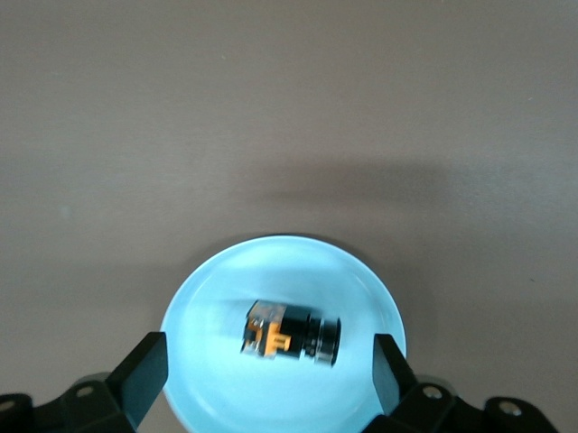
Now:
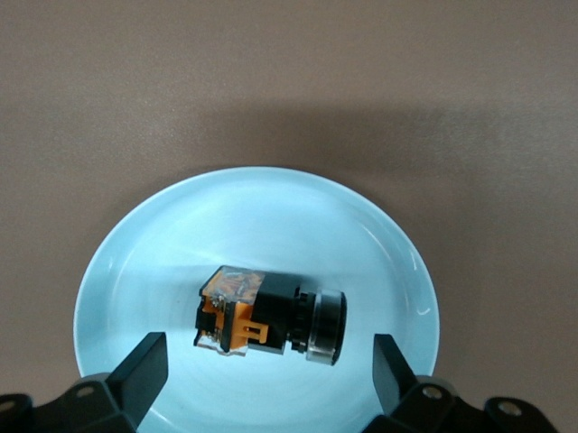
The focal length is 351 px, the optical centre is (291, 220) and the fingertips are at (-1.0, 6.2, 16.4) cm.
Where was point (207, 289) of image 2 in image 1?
[250, 313]
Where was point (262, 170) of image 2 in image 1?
[286, 238]
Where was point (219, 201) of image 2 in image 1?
[257, 256]
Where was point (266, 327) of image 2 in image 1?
[289, 338]
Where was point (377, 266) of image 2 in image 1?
[362, 301]
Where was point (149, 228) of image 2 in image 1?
[211, 274]
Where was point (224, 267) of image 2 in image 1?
[259, 300]
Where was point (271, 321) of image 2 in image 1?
[292, 335]
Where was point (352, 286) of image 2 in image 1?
[345, 313]
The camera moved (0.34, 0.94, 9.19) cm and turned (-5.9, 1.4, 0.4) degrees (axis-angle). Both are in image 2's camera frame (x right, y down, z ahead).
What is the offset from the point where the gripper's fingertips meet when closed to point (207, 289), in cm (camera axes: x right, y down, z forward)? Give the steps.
Same point in image 1: (250, 313)
Lens distortion: small
Without the rotation = (250, 313) rotated by (5.9, -1.4, -0.4) degrees = (243, 276)
Shift in x = 243 − 207 = 36 px
Pixels from centre = 243 − 291 = -48 px
Depth = (focal length × move right − pixels from centre × move ahead) ÷ shift = (351 × 0.34 − (-48) × 9.19) ÷ 36 = (119.34 − (-441.12)) ÷ 36 = 560.46 ÷ 36 = 15.6 cm
Right of the camera = (x − centre x) × depth ÷ focal length = (207 − 291) × 15.6 ÷ 351 = -3.7 cm
Down from the camera = (y − centre y) × depth ÷ focal length = (289 − 220) × 15.6 ÷ 351 = 3.1 cm
Offset = (right, down, depth) − fingertips = (-3.7, 3.1, 15.6) − (-1.0, 6.2, 16.4) = (-2.7, -3.1, -0.8) cm
Between the fingers? no
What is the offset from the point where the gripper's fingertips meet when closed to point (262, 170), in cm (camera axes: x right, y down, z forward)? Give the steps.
Same point in image 1: (286, 238)
Lens distortion: small
Without the rotation = (286, 238) rotated by (5.9, -1.4, -0.4) degrees = (277, 202)
Shift in y = 202 − 170 = 32 px
Pixels from centre = 202 − 220 = -18 px
Depth = (focal length × move down − pixels from centre × move ahead) ÷ shift = (351 × 0.94 − (-18) × 9.19) ÷ 32 = (329.94 − (-165.42)) ÷ 32 = 495.36 ÷ 32 = 15.5 cm
Right of the camera = (x − centre x) × depth ÷ focal length = (262 − 291) × 15.5 ÷ 351 = -1.3 cm
Down from the camera = (y − centre y) × depth ÷ focal length = (170 − 220) × 15.5 ÷ 351 = -2.2 cm
Offset = (right, down, depth) − fingertips = (-1.3, -2.2, 15.5) − (-1.0, 6.2, 16.4) = (-0.3, -8.4, -0.9) cm
Between the fingers? no
